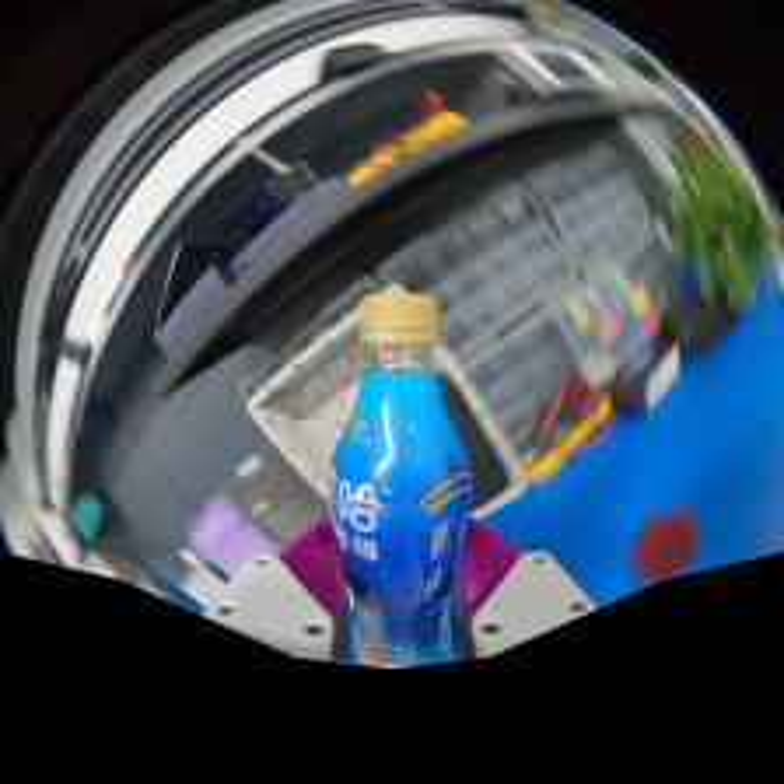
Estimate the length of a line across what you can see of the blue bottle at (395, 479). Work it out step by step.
Real span ~ 4.5 cm
Opposite edges: (334, 479), (470, 479)
Span in the image = 470 - 334 = 136 px
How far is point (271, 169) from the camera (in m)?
0.351
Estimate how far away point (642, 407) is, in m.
0.343
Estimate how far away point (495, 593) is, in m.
0.072
